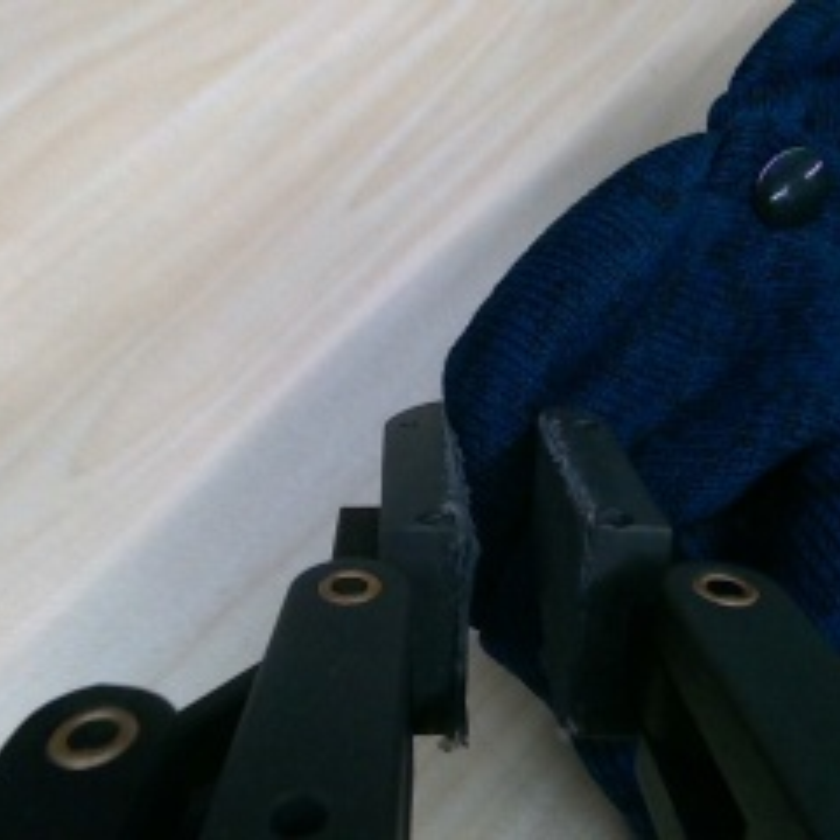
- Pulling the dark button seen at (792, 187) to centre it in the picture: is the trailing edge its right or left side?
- Right.
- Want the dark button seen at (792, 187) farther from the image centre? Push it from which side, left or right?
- Left.
